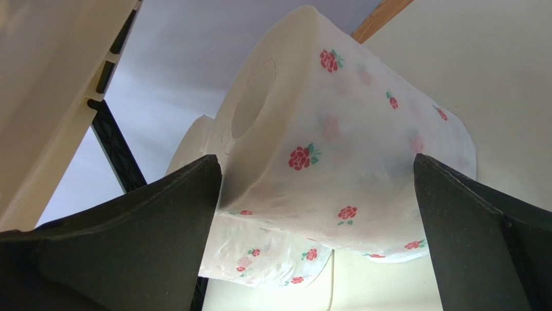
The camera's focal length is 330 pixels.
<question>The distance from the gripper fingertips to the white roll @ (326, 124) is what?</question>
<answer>Approx. 1.4 in.</answer>
